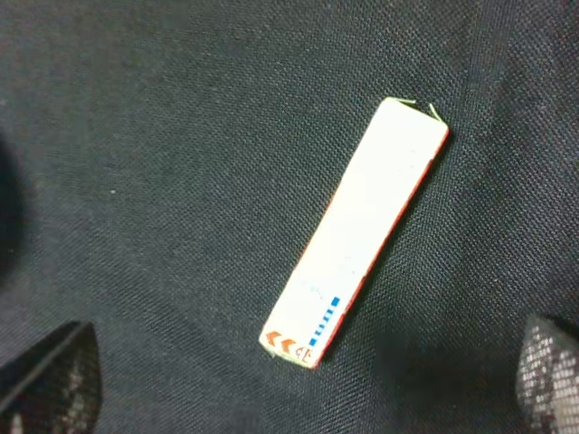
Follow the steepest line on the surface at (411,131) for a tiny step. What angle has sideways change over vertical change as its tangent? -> 89°
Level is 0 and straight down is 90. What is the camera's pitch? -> 77°
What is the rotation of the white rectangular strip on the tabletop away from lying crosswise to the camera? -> 64°
